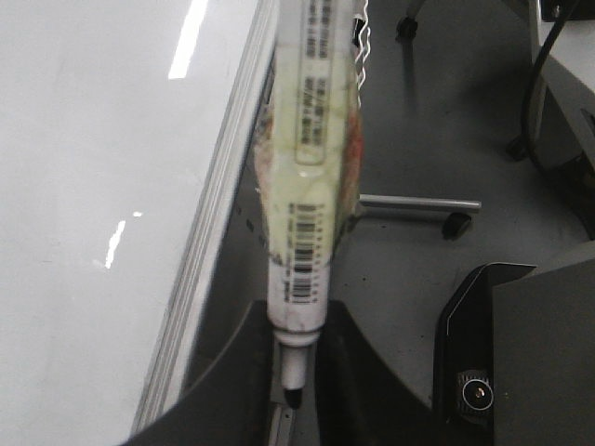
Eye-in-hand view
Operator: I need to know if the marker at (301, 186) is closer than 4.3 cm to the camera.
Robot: No.
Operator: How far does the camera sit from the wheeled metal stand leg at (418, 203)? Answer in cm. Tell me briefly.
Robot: The distance from the camera to the wheeled metal stand leg at (418, 203) is 112.8 cm.
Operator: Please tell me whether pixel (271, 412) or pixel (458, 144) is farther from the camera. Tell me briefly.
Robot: Of pixel (271, 412) and pixel (458, 144), the more distant from the viewpoint is pixel (458, 144).
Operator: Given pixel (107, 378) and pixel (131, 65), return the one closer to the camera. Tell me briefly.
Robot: Depth-wise, of pixel (107, 378) and pixel (131, 65), the nearer is pixel (107, 378).
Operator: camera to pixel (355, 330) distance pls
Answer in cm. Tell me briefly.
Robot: The estimated depth of pixel (355, 330) from the camera is 9.7 cm.
